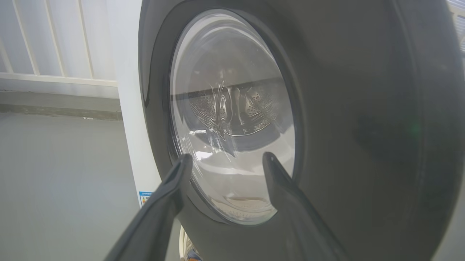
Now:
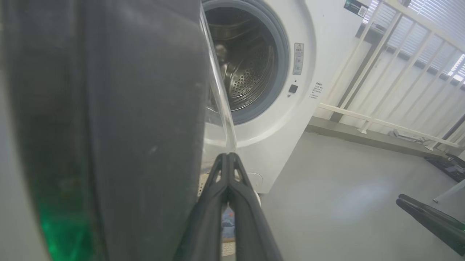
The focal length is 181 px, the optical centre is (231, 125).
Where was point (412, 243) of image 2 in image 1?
out of view
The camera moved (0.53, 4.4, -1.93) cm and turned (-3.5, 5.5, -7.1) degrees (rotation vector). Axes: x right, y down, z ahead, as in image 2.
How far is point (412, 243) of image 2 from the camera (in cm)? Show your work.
In image 1: out of view, so can't triangulate
Depth ≈ 73.0 cm
